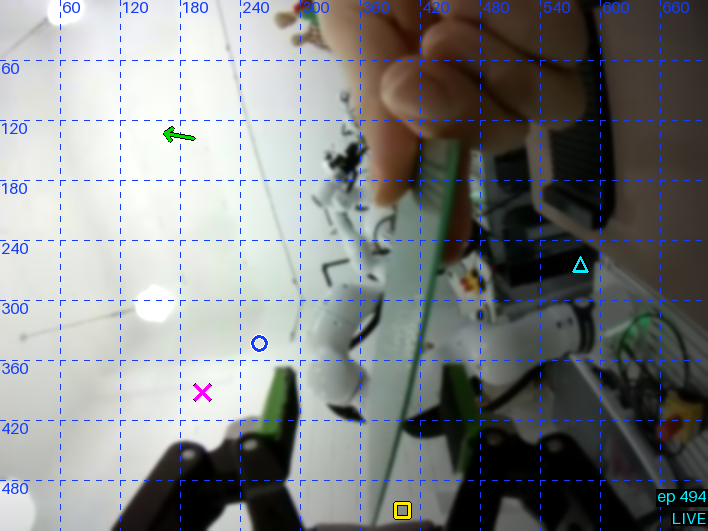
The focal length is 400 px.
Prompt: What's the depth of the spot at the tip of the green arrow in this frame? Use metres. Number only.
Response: 4.68

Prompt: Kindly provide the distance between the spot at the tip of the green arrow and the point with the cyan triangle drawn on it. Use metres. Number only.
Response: 4.99

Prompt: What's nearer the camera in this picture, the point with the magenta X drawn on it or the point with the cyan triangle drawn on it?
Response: point with the cyan triangle drawn on it

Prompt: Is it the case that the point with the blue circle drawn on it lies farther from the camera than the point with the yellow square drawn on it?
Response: yes

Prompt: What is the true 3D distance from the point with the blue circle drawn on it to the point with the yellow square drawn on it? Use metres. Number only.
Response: 3.17

